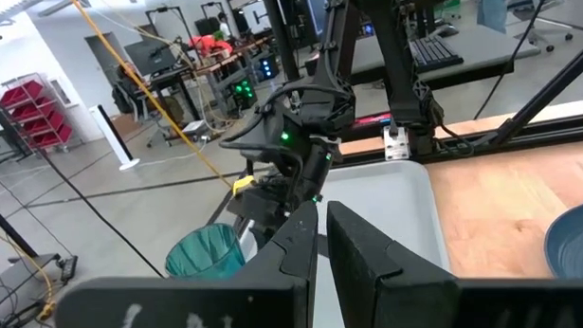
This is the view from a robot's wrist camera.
Can you tell how far the spot at (278, 140) is from the camera in meters?
=> 0.36 meters
quick check: the spot at (315, 103) or the spot at (39, 9) closer to cam?
=> the spot at (315, 103)
Distance of the spot at (15, 285) from the lens in meters?
=> 2.21 meters
2.1 meters — is the spot at (35, 181) closer than that to the camera? (yes/no)
=> no
Taking depth into account, what's the distance between the spot at (39, 9) and the spot at (35, 181) in meters?
=> 2.77 meters
